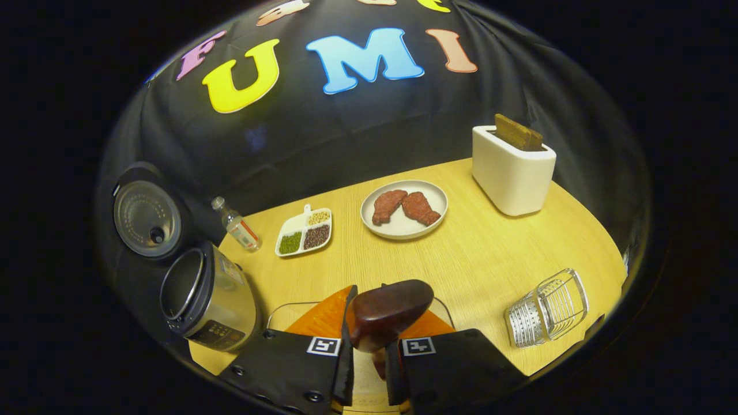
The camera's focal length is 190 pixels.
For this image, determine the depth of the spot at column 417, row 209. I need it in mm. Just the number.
410
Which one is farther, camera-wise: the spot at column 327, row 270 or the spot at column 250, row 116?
spot at column 250, row 116
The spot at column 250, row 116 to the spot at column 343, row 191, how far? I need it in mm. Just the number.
490
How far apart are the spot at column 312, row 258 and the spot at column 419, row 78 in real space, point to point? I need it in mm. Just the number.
755
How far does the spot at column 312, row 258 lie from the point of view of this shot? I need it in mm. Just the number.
397
